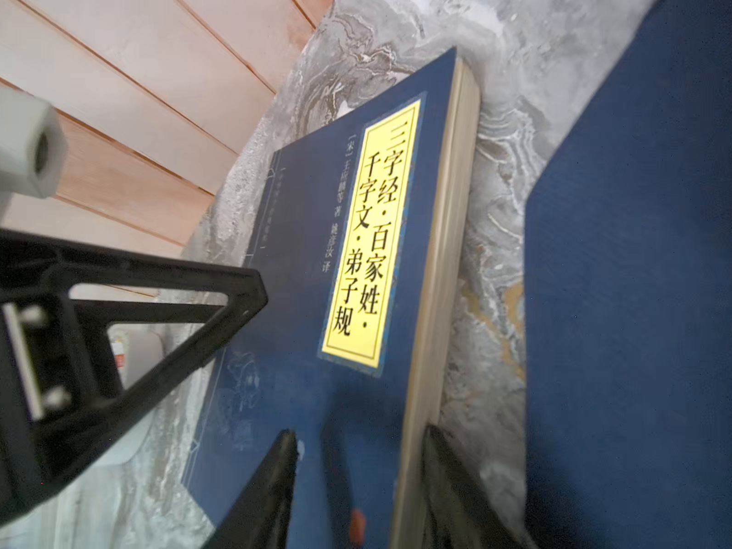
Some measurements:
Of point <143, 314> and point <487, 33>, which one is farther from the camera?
point <143, 314>
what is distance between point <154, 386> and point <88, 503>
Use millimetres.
about 261 mm
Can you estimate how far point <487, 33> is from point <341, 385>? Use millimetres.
about 148 mm
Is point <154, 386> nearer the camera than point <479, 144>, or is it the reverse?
point <154, 386>
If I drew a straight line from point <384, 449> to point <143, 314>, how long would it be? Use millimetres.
about 141 mm
